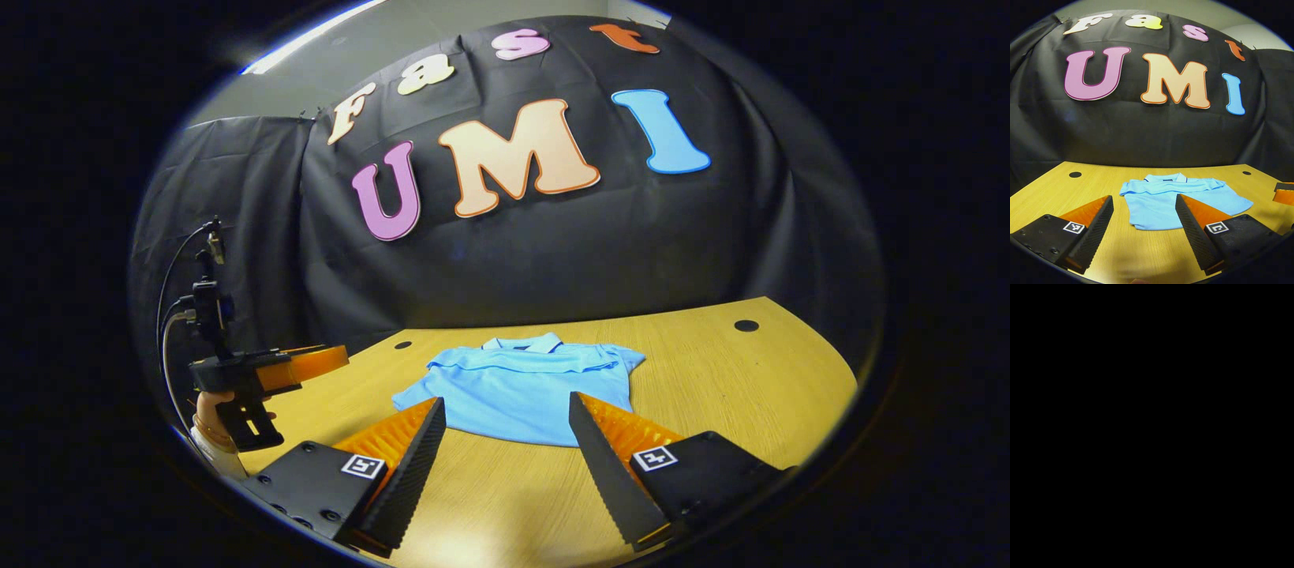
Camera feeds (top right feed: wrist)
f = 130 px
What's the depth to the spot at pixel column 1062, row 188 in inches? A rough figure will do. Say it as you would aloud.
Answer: twelve inches
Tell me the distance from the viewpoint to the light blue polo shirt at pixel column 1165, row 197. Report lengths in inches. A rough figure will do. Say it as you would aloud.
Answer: fourteen inches
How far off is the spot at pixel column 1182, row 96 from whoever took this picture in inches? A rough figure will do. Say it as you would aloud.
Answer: twenty inches
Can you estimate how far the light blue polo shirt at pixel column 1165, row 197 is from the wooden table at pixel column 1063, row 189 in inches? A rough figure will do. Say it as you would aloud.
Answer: thirteen inches
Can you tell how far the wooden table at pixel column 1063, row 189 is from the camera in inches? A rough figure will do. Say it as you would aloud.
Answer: twelve inches
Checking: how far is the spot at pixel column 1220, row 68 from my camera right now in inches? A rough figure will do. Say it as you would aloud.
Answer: twenty inches
